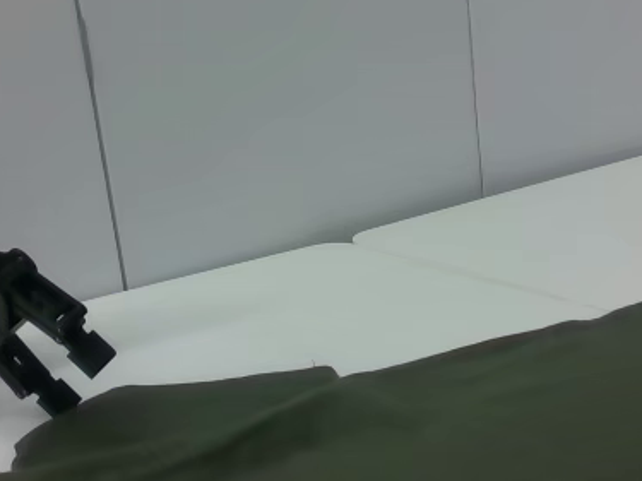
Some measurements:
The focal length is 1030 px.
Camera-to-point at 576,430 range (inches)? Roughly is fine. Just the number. 20
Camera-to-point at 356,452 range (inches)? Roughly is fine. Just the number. 19
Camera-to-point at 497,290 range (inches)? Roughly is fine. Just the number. 29
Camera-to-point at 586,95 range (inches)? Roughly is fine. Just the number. 44
